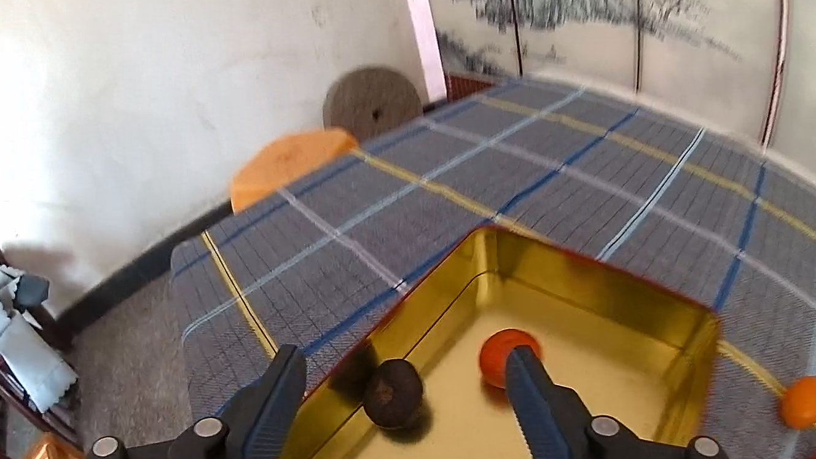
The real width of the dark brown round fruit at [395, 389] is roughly three centimetres.
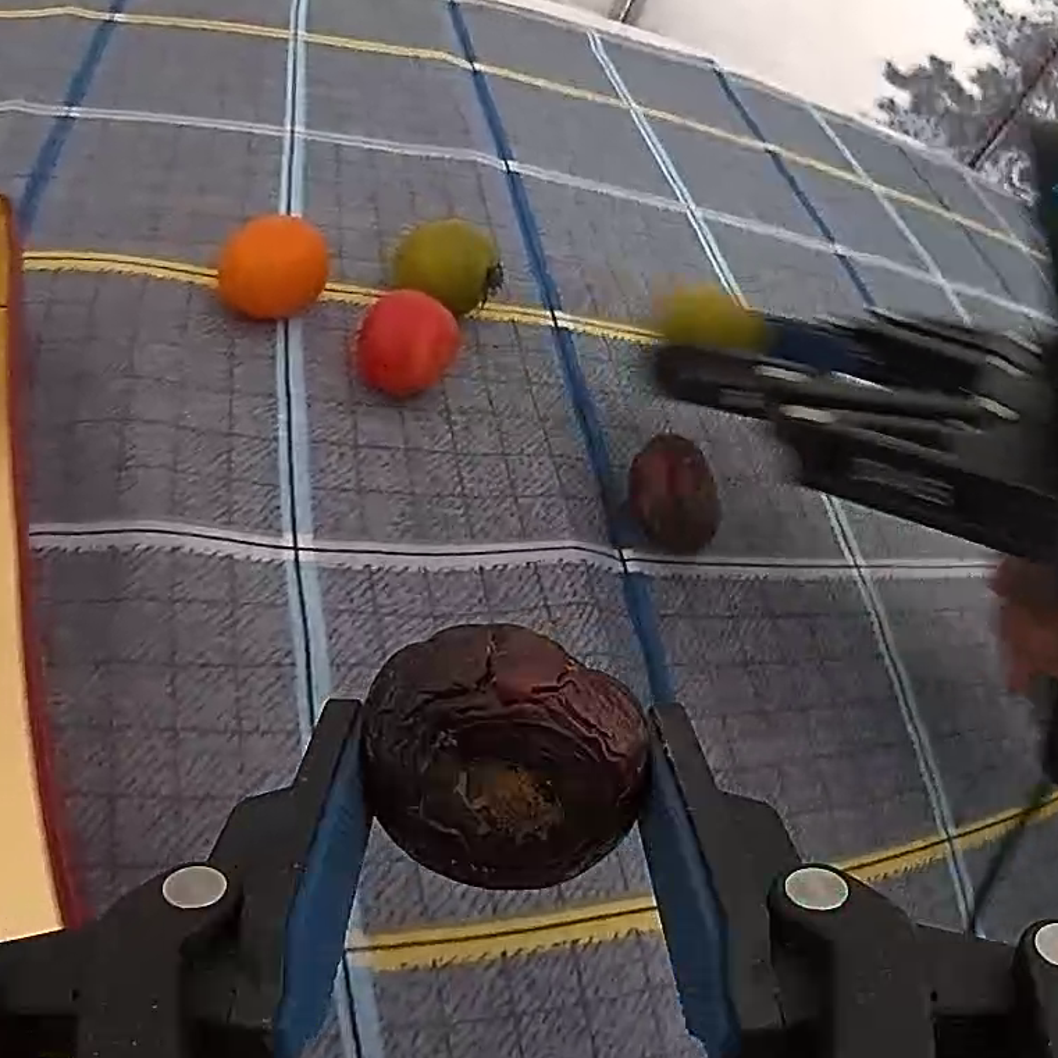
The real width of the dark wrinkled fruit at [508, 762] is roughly four centimetres.
